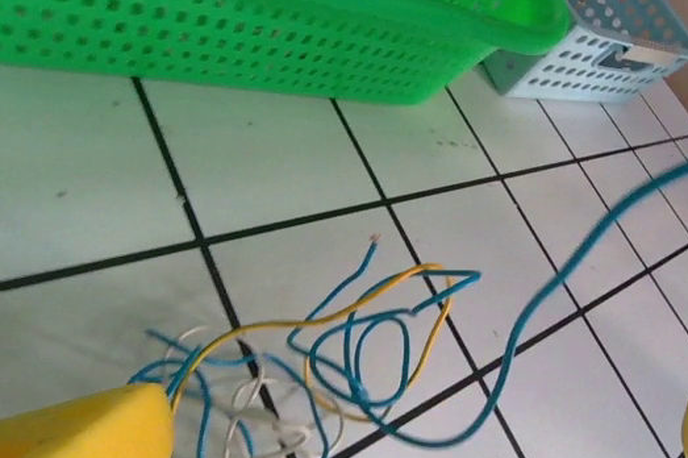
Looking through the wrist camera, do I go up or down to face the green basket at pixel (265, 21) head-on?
Up
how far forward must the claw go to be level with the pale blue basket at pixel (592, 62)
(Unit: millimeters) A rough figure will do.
Approx. 338mm
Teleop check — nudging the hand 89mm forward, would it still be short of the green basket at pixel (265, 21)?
Yes
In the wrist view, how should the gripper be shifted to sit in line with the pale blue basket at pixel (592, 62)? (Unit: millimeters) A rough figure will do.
129mm to the right, 6mm up
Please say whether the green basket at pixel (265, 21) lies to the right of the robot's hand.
No
